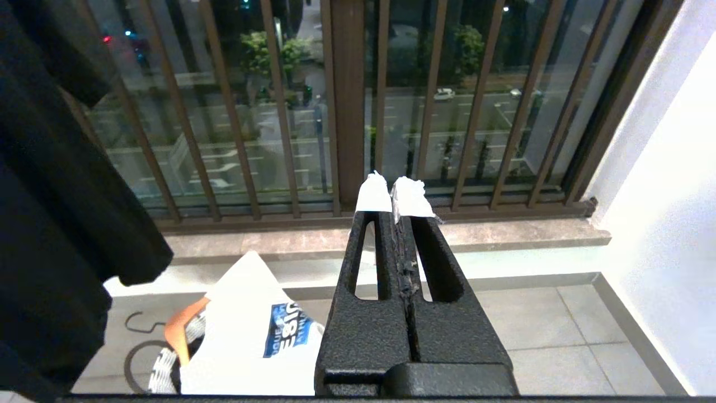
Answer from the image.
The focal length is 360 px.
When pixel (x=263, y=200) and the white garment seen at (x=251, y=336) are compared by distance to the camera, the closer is the white garment seen at (x=251, y=336).
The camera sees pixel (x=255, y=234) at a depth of 115cm.
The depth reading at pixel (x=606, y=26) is 85cm.
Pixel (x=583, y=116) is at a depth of 103cm.
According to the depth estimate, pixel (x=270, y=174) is 108cm from the camera.
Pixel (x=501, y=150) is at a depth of 106cm.
